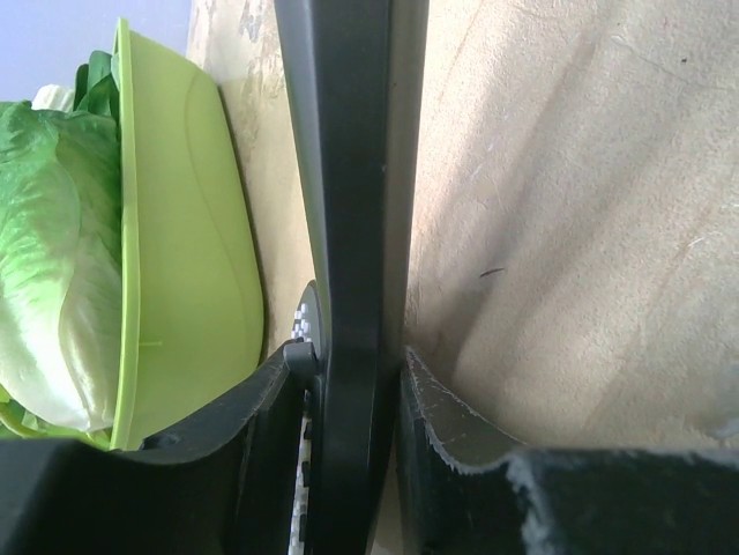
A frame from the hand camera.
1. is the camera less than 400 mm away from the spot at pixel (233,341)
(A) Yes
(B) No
(A)
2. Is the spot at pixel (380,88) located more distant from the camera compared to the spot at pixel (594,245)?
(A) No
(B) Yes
(A)
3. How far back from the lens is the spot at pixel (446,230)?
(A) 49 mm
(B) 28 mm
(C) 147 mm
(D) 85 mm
(C)
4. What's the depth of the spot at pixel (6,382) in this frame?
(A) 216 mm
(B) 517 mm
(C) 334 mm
(A)
